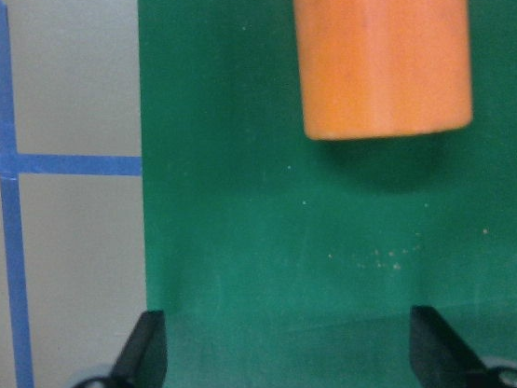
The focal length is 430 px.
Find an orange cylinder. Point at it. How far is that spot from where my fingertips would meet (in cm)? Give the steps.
Where the fingertips would meet: pixel (285, 321), depth ≈ 16.0 cm
Orange cylinder: pixel (380, 6), depth ≈ 13.5 cm
Forward = object depth - fingertip depth = 13.5 - 16.0 = -2.5 cm
Right of the fingertips ≈ 2.8 cm
Down from the fingertips ≈ -10.7 cm
Distance = √(forward² + right² + down²) = √((-2.5)² + 2.8² + (-10.7)²) = 11.3 cm
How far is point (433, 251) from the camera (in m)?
0.17
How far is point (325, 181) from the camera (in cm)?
16.7
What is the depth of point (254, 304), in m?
0.18
